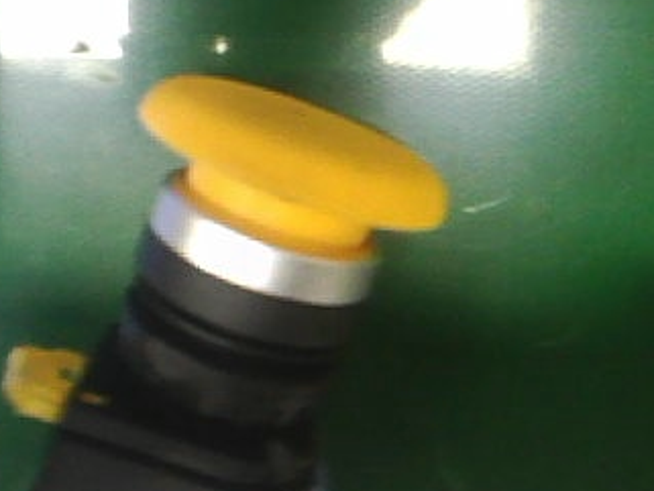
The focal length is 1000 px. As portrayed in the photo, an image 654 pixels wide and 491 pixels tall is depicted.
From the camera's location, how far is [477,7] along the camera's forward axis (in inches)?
5.41

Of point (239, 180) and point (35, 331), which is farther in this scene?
point (35, 331)

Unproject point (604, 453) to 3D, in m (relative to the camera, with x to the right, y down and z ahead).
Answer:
(0.042, 0.032, 0.155)

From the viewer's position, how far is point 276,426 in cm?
12.4

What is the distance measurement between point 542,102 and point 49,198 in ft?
0.235

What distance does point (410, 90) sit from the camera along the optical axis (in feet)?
0.460

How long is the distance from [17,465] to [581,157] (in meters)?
0.096

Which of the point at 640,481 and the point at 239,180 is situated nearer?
the point at 239,180

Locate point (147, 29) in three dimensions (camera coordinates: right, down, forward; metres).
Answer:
(-0.025, -0.030, 0.137)

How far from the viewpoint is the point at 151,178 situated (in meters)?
0.142

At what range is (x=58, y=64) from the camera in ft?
0.455

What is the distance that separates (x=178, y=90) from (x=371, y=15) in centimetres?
2.9

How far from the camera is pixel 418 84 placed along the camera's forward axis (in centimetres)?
14.0

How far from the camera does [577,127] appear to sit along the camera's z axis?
0.465 feet

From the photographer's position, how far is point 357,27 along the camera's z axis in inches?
5.42

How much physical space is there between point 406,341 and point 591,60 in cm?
4.9

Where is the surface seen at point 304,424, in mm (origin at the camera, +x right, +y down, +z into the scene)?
(-3, 23, 128)

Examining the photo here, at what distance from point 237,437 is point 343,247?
0.086 feet

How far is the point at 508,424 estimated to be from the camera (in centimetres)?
15.3

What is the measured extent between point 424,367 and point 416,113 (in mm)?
39

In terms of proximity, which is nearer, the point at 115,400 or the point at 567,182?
the point at 115,400
